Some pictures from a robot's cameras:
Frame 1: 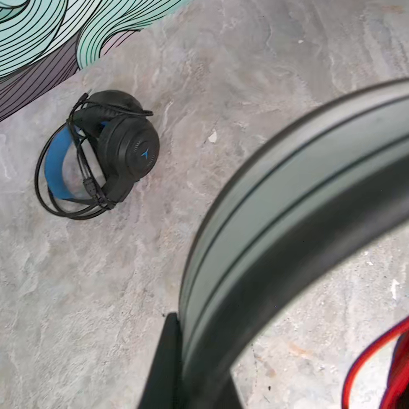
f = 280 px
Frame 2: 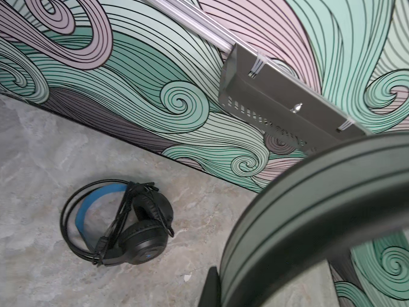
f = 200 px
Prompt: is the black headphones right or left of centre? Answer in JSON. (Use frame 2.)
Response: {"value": "left"}

